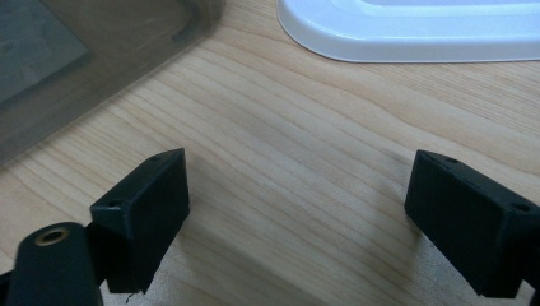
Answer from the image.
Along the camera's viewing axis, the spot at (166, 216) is 7.6 cm out.
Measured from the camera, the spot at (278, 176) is 10.6 cm away.
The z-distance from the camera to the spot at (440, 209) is 7.5 cm.
